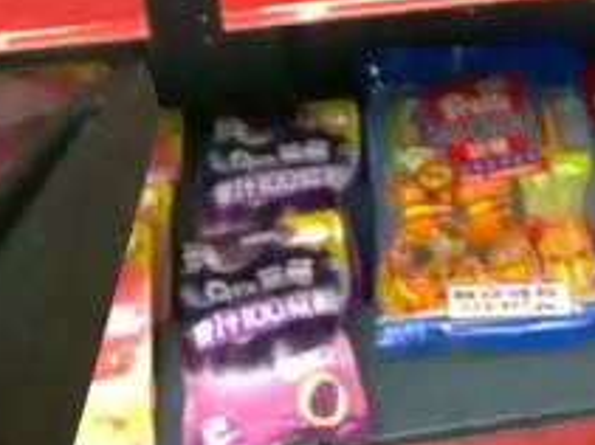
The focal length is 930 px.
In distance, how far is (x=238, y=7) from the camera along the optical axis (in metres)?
0.228

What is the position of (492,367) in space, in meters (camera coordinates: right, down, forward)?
(0.122, 0.090, 0.566)

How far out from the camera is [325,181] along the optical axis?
63.7cm

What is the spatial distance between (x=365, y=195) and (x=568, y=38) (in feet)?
0.677

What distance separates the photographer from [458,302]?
56.2 centimetres

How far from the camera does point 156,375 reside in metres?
0.594

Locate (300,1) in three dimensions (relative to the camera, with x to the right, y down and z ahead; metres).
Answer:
(0.002, -0.055, 0.228)

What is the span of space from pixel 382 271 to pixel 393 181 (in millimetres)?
67

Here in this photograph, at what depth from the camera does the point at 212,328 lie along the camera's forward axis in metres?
0.595

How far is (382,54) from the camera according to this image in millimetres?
672

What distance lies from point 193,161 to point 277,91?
8.5 cm

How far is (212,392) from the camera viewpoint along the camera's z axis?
1.872 feet

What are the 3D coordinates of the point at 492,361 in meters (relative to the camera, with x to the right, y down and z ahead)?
(0.123, 0.087, 0.568)

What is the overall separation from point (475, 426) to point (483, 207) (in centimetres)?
14.0

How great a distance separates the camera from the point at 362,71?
0.670 meters

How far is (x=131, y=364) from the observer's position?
0.580m
